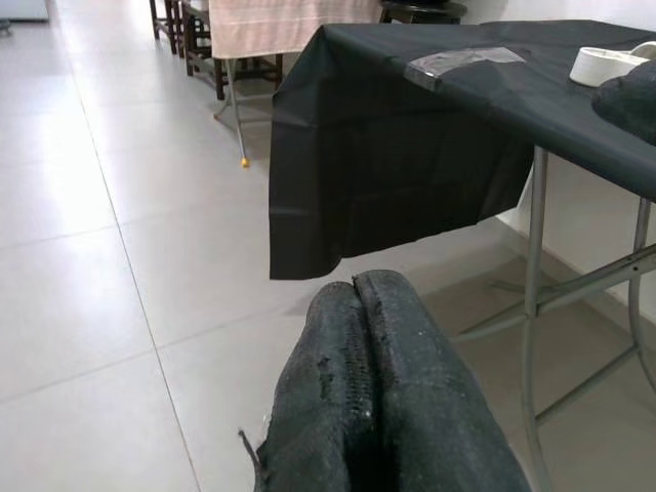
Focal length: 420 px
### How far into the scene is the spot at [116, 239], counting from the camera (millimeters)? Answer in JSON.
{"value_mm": 1240}

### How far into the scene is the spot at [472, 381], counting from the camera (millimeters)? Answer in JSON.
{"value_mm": 66}

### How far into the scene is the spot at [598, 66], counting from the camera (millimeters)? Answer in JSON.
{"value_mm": 511}

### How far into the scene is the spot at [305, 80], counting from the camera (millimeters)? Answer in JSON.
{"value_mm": 707}

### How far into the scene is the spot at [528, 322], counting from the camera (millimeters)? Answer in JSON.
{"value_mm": 777}

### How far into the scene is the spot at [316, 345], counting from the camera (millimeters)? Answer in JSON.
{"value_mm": 72}

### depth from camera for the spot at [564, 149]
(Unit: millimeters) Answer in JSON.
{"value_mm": 393}

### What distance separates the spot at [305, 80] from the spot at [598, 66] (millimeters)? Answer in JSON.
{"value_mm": 424}

